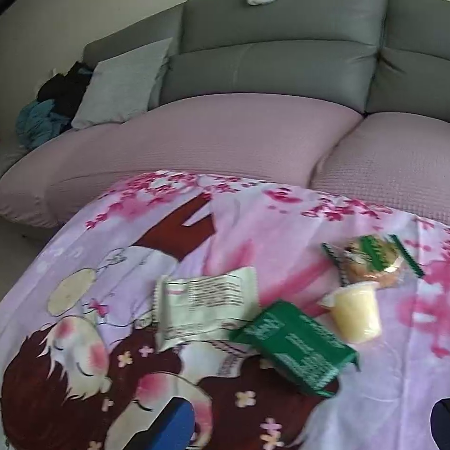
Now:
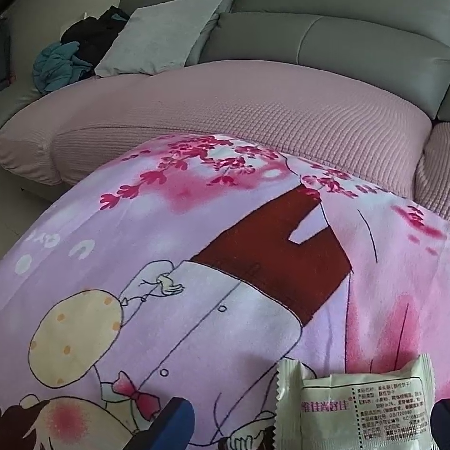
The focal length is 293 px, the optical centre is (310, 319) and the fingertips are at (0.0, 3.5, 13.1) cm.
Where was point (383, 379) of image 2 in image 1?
[209, 278]
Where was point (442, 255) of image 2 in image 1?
[293, 212]
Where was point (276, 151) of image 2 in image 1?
[196, 173]
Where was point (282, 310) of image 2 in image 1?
[170, 258]
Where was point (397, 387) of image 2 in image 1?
[216, 280]
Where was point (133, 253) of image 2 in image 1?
[103, 248]
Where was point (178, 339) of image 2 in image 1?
[119, 279]
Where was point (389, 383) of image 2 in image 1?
[211, 278]
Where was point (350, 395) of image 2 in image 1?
[189, 286]
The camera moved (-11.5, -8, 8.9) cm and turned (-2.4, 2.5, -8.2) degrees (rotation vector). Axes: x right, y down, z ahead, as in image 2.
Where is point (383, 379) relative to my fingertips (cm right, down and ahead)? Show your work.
Match in image 1: (209, 278)
Lens distortion: small
Without the rotation = (209, 278) rotated by (2.4, -2.5, 8.2) degrees = (202, 249)
Disparity in x = 202 − 383 = -181 px
Pixels from centre = 202 − 310 = -108 px
Depth = (focal length × move right − pixels from centre × move ahead) ÷ disparity = (293 × (-11.5) − (-108) × 8.9) ÷ (-181) = (-3369.5 − (-961.2)) ÷ (-181) = -2408.3 ÷ (-181) = 13.3 cm
Right of the camera ≈ 3.4 cm
Down from the camera ≈ 2.9 cm
From the fingertips = (right, down, depth) − fingertips = (3.4, 2.9, 13.3) − (0.0, 3.5, 13.1) = (3.4, -0.6, 0.2) cm
Between the fingers? maybe
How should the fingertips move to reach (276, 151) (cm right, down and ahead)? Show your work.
Match in image 1: (196, 173)
Lens distortion: too large to triangulate
Estimated depth ≈ 25.9 cm
Right of the camera ≈ -3.4 cm
Down from the camera ≈ -16.9 cm
From the fingertips = (right, down, depth) − fingertips = (-3.4, -16.9, 25.9) − (0.0, 3.5, 13.1) = (-3.4, -20.4, 12.8) cm
Between the fingers? no
